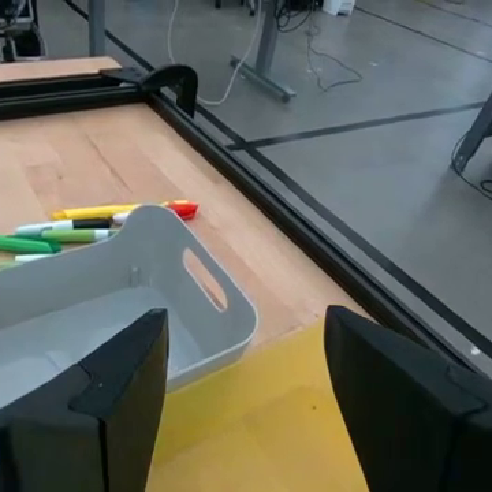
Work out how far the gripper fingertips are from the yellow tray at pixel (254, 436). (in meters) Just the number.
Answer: 0.207
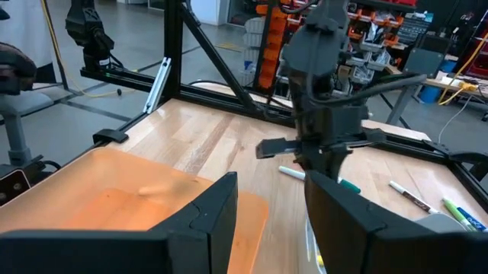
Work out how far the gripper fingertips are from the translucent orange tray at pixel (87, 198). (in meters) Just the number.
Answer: 0.339
